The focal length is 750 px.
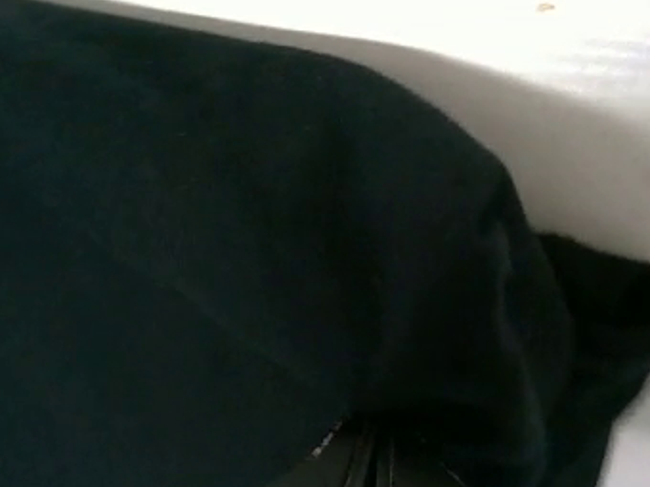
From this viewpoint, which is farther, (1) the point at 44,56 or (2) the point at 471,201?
(1) the point at 44,56

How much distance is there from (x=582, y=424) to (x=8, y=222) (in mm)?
133

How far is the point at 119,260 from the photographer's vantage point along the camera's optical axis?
171 mm

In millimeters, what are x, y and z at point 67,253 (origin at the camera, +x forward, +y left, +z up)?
(175, 57, -3)

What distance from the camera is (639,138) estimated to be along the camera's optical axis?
0.422 feet

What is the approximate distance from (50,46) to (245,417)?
0.09 metres

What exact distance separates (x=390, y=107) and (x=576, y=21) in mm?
35

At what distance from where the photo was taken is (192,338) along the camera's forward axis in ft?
0.56

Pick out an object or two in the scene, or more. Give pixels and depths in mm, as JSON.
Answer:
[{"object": "black t-shirt", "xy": [146, 283], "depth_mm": 170}]

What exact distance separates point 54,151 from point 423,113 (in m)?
0.08

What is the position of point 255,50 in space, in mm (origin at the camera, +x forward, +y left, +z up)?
(148, 13, 36)

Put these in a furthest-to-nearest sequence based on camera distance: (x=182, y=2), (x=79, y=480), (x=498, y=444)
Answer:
(x=79, y=480) → (x=182, y=2) → (x=498, y=444)

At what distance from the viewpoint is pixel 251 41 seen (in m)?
0.15

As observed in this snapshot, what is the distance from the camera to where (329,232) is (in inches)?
5.86

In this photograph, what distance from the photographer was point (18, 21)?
0.540ft

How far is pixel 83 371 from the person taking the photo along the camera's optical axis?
18.2 cm

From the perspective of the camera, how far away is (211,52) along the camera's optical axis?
0.15m
